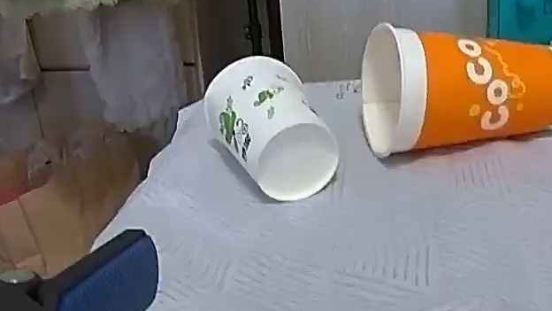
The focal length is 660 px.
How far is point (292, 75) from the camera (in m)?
0.432
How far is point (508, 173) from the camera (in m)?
0.409
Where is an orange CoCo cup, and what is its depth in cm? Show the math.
Position in the image: (468, 89)
Edge pixels: (469, 36), (469, 144)
Apparent span = 144 - 36 = 108 px
True span ≈ 7.1 cm
Depth = focal length * true span / apparent span = 660 * 7.1 / 108 = 43.4 cm
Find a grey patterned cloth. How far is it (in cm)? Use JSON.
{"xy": [442, 260], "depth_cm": 32.1}
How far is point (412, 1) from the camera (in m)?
1.095
